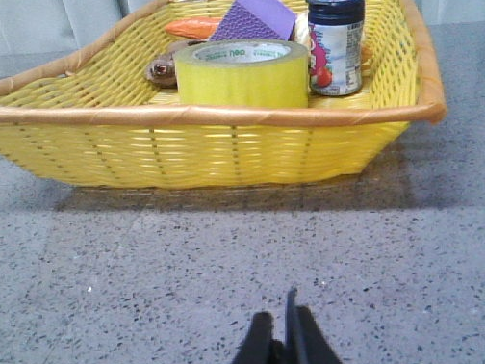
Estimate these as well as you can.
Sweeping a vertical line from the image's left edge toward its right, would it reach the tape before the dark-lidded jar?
yes
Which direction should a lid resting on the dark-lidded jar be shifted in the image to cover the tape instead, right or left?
left
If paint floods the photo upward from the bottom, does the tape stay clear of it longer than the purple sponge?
no
